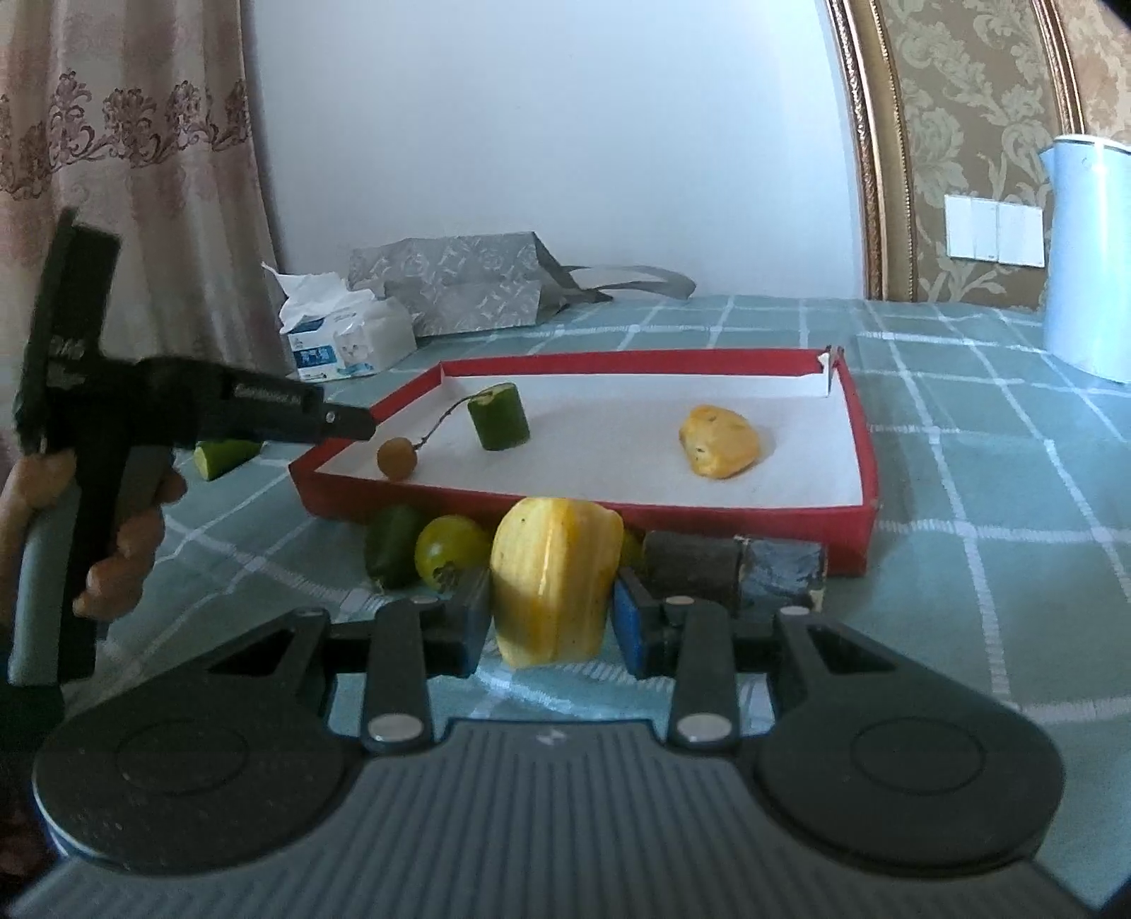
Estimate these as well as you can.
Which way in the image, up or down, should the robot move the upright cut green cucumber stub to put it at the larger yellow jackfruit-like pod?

down

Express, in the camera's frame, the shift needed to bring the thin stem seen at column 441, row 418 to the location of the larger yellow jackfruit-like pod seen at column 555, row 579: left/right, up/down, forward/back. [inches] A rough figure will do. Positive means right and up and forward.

[+3, -2, -11]

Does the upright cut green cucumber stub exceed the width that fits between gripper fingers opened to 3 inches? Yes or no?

No.

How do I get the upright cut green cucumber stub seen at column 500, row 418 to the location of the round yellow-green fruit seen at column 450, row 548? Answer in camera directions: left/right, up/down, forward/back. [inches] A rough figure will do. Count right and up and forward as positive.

[+0, -2, -5]

